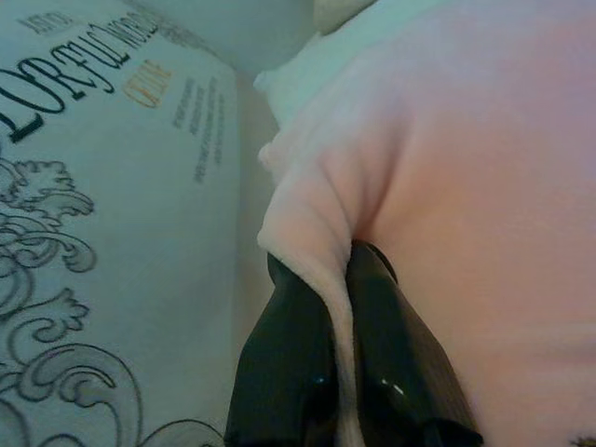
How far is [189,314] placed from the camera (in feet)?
0.806

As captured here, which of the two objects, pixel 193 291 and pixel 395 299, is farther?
pixel 193 291

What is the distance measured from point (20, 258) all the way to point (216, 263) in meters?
0.131

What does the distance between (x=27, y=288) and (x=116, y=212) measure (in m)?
0.086

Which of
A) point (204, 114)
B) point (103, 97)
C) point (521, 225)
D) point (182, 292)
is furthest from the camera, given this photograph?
point (204, 114)

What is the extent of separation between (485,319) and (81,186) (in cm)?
26.5

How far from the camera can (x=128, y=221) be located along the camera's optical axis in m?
0.267

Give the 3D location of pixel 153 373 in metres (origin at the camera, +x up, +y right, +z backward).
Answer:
(-0.079, -0.078, -0.200)

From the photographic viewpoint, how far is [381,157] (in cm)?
10.3

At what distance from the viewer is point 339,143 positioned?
0.330 feet

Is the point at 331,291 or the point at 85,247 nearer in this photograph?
the point at 331,291

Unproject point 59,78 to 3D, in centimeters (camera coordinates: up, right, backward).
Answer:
(12.7, -21.1, -33.1)

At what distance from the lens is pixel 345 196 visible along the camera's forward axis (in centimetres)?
9.3

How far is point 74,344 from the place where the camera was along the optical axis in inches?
7.29

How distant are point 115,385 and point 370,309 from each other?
0.552 feet

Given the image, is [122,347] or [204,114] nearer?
[122,347]

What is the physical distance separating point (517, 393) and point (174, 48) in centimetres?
66.1

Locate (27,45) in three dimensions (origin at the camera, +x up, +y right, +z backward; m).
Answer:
(0.158, -0.241, -0.336)

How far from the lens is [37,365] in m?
0.168

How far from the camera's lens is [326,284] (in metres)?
0.068

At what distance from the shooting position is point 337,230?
0.270 ft

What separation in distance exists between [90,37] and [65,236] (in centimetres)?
31.6

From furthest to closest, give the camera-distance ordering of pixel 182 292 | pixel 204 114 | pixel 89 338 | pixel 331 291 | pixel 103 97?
pixel 204 114
pixel 103 97
pixel 182 292
pixel 89 338
pixel 331 291
